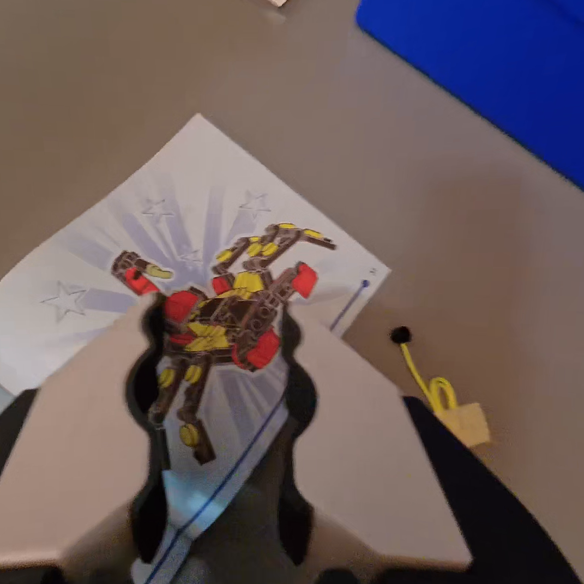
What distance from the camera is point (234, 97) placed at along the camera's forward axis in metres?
0.195

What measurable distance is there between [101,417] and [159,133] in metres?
0.134

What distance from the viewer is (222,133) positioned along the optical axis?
18.8 centimetres

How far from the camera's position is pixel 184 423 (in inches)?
5.63

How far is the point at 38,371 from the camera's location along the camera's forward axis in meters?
0.128

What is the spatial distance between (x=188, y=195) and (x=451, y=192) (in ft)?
0.381

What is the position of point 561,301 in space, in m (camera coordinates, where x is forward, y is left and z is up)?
(0.211, -0.114, -0.006)

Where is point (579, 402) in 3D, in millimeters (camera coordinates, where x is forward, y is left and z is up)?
(197, -116, -47)

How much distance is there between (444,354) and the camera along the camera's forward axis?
18.6cm

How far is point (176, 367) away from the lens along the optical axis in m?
0.148

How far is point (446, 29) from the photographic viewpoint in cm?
20.5

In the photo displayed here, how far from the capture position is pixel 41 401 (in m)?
0.082

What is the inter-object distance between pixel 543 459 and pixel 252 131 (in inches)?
6.99

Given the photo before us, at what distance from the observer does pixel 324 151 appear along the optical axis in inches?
7.87

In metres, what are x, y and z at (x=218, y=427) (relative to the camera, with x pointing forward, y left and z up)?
(0.147, 0.027, -0.048)
